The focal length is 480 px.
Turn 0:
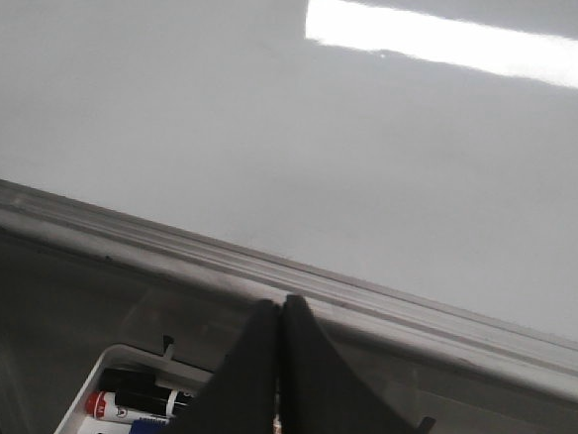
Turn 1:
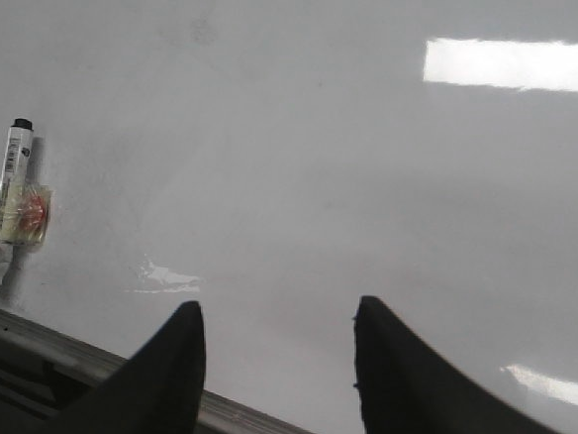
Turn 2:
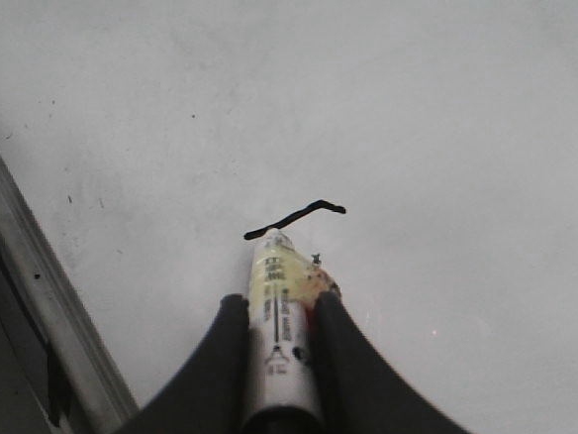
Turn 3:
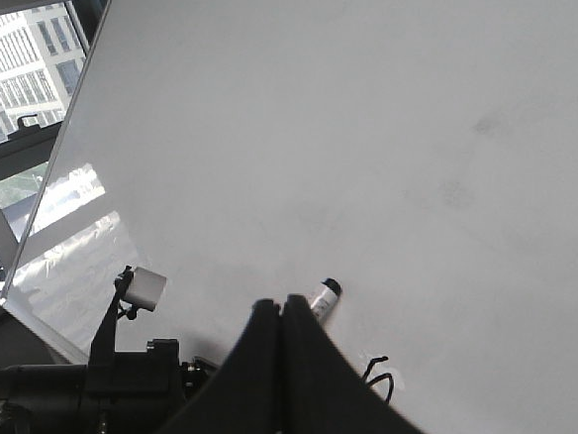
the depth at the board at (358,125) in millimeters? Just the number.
381

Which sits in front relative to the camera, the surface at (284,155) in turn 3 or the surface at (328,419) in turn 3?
surface at (328,419) in turn 3

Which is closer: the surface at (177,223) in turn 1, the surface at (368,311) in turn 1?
surface at (368,311) in turn 1

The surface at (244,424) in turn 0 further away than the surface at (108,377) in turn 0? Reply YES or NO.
NO

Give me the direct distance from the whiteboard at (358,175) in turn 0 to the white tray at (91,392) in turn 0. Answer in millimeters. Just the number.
205

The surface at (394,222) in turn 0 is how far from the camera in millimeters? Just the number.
202

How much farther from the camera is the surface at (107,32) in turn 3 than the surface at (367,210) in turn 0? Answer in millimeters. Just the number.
528

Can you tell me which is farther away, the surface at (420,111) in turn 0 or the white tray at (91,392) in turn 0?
white tray at (91,392) in turn 0

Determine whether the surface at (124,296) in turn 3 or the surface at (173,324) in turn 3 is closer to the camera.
surface at (124,296) in turn 3

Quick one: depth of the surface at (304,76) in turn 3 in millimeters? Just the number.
431

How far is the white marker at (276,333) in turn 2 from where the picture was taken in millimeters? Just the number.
97

